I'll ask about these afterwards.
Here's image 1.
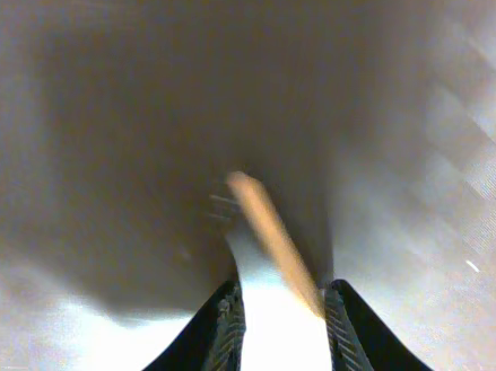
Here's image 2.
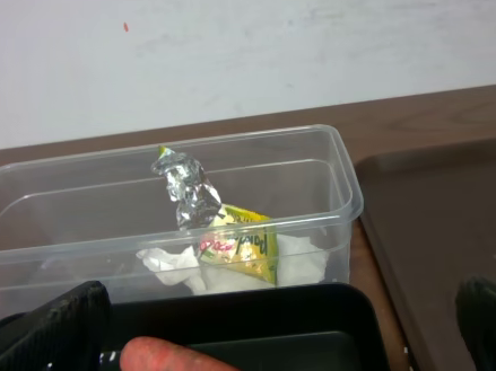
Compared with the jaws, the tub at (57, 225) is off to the left.
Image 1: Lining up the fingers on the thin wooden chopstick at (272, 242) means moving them 0.1 in to the left and 0.5 in up.
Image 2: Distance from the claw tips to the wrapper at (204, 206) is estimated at 9.1 in.
